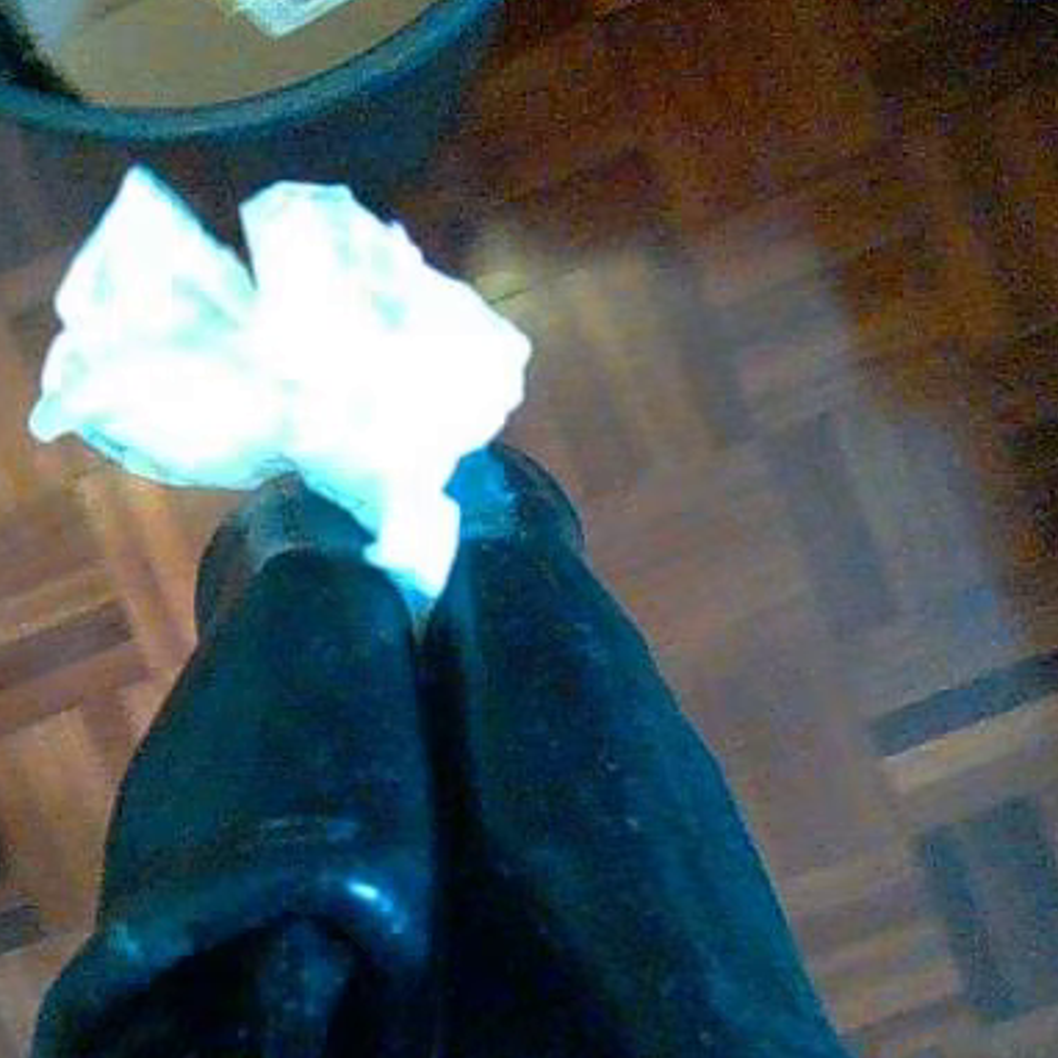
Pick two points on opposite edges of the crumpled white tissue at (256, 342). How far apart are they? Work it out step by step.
Actual span ≈ 3.3 cm
Endpoints: (74, 260), (485, 446)
Span in the image = √((485 - 74)² + (446 - 260)²) = 451 px
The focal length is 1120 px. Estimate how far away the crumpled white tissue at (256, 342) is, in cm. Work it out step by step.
Depth = focal length · actual span / span in the image = 1120 · 3.3 / 451 = 8.2 cm
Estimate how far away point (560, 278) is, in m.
0.620
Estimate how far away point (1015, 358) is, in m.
0.622
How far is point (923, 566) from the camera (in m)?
0.626
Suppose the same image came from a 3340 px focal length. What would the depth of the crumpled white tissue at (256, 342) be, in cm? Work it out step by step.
Depth = focal length · actual span / span in the image = 3340 · 3.3 / 451 = 24.4 cm
